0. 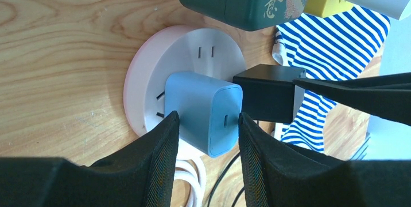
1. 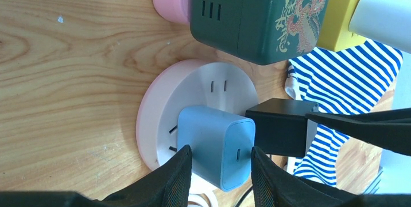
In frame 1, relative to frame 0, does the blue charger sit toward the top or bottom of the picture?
Bottom
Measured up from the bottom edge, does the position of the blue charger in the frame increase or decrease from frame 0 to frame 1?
Decrease
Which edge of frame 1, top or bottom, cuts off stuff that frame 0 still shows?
Bottom
